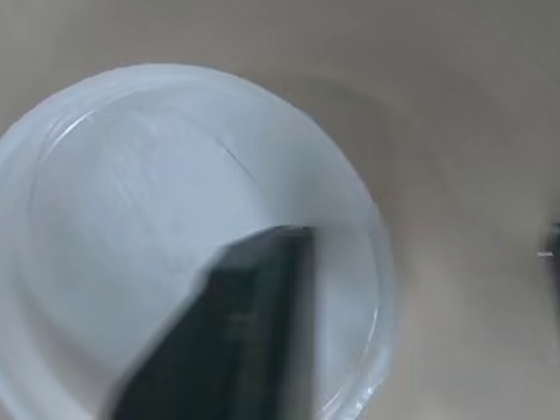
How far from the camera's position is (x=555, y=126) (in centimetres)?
9.0

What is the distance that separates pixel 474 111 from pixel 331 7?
2.6 cm

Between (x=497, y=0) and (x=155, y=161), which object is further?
(x=155, y=161)

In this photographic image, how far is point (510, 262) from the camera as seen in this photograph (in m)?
0.09

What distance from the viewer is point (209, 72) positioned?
3.77 inches

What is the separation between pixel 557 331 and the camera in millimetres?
92

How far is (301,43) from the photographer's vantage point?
94 millimetres

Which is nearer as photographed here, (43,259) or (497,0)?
(497,0)

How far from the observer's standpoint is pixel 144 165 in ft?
0.36

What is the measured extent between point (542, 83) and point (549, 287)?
0.03 meters

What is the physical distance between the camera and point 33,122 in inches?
4.02

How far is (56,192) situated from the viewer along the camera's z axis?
0.11 metres

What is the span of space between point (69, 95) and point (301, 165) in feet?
0.12

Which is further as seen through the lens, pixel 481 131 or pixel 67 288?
pixel 67 288

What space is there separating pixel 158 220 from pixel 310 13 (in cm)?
4.4

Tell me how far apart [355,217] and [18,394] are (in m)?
0.06

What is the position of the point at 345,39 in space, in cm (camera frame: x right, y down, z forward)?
(1.0, -2.5, 9.3)

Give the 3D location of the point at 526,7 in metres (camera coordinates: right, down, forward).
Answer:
(0.035, -0.029, 0.087)

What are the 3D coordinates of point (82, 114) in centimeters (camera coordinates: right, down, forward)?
(-3.0, -1.5, 10.3)

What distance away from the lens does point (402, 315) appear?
0.10m
